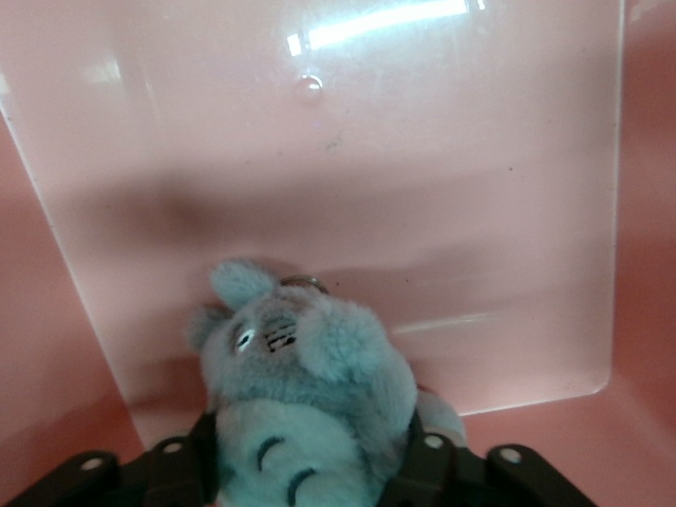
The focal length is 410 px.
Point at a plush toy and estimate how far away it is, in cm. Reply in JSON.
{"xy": [315, 398], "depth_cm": 11.3}
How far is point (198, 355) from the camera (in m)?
0.176
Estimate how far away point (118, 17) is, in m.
0.135
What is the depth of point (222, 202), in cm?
15.5
